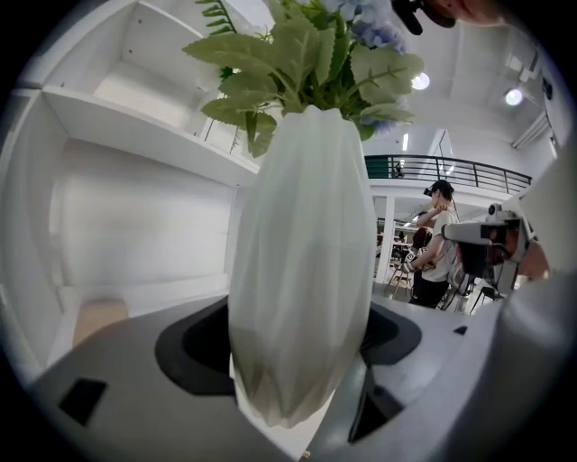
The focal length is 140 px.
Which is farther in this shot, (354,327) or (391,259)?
(391,259)

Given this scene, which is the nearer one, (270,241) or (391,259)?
(270,241)

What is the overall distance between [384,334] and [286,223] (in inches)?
3.59

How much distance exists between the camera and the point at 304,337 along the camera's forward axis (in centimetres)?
6.8

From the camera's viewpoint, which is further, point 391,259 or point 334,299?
point 391,259

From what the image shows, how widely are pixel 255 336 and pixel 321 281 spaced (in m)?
0.056

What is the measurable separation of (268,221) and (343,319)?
7.3 centimetres

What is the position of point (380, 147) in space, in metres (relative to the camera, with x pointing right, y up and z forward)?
(2.892, 2.625, 3.472)

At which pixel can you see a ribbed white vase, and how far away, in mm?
[303,271], 70 mm

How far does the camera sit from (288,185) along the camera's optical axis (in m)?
0.075

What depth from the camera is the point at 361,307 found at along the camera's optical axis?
2.80 inches

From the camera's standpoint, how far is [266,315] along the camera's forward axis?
7.1cm

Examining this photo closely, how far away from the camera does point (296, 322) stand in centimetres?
6.8

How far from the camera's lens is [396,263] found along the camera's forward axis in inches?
133.61

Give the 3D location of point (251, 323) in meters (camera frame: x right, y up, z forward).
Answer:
(-0.024, -0.058, 0.073)

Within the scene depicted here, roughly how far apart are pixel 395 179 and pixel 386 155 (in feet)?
2.842

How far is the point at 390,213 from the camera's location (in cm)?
349.6

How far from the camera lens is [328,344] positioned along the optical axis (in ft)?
0.221
